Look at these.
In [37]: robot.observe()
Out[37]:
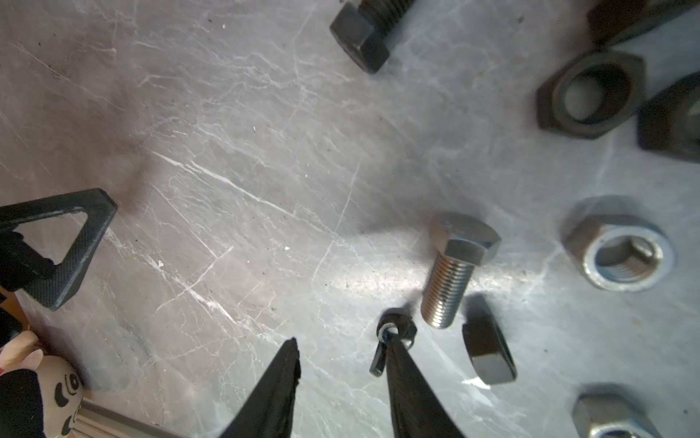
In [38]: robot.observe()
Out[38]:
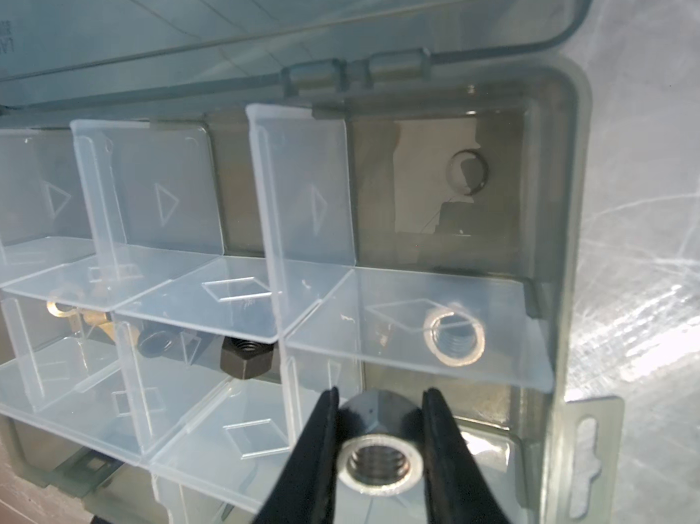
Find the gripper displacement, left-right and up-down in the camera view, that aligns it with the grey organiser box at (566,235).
Right: 1.7 in, then up: 1.9 in
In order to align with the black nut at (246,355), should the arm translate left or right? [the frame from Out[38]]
Left
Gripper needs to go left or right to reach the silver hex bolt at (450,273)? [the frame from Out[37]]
Right
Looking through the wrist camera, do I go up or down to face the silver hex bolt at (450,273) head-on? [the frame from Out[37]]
Up
